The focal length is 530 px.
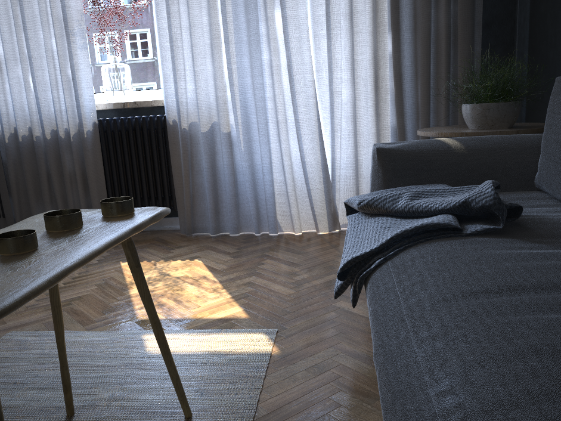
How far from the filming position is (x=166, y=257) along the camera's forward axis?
2.82 meters

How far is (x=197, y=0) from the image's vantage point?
119 inches

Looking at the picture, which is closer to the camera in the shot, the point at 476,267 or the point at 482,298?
the point at 482,298

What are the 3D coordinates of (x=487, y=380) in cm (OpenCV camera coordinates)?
(27, 22, 68)

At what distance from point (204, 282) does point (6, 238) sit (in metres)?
1.49

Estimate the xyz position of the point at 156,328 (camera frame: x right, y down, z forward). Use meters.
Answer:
(-0.29, 0.28, 1.23)

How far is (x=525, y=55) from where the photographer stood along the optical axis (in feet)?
9.59

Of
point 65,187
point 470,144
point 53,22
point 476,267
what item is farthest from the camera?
point 65,187

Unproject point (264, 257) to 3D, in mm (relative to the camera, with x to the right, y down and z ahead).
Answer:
(-80, 242, 2720)

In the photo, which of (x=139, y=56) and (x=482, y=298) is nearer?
(x=482, y=298)

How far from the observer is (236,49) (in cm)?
303

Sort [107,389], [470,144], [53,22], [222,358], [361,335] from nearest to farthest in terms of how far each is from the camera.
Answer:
1. [107,389]
2. [222,358]
3. [361,335]
4. [470,144]
5. [53,22]

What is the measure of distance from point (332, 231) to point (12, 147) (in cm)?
206

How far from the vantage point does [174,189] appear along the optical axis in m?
3.30

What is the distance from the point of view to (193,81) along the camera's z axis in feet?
10.3

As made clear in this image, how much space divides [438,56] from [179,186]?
169 cm

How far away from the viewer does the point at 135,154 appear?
329 cm

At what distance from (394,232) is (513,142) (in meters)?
0.79

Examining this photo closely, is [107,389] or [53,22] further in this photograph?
[53,22]

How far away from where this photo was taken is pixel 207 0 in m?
3.03

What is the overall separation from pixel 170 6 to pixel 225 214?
124cm

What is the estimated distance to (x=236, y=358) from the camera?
5.34 feet

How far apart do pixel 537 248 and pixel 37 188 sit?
10.0ft
